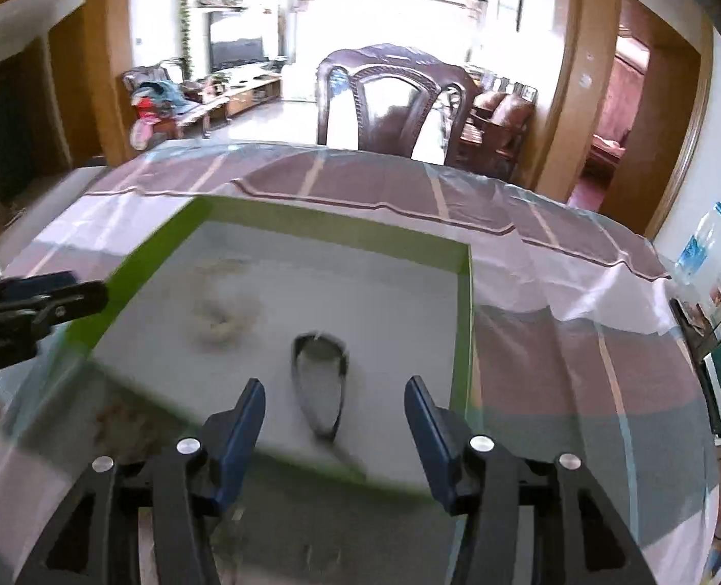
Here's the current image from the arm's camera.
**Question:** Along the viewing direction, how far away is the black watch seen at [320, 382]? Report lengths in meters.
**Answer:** I'd say 0.236 meters.

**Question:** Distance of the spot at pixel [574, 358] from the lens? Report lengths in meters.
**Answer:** About 0.276 meters from the camera.

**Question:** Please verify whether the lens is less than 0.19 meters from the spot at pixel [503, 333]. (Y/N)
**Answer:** N

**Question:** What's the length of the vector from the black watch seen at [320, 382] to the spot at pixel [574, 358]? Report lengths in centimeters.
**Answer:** Somewhere around 26.4 centimeters.

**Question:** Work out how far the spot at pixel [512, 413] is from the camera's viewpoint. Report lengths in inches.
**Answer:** Its depth is about 9.2 inches.

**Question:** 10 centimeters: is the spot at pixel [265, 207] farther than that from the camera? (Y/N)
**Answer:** Y

